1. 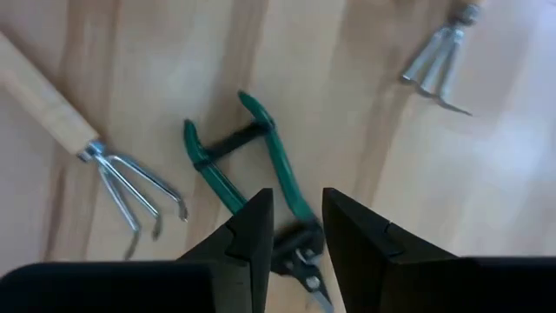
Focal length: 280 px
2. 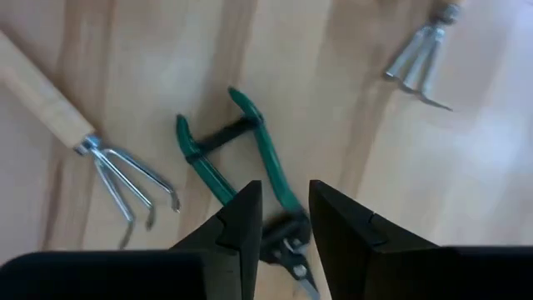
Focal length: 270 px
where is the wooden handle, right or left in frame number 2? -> left
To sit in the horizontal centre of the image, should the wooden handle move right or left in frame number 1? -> right
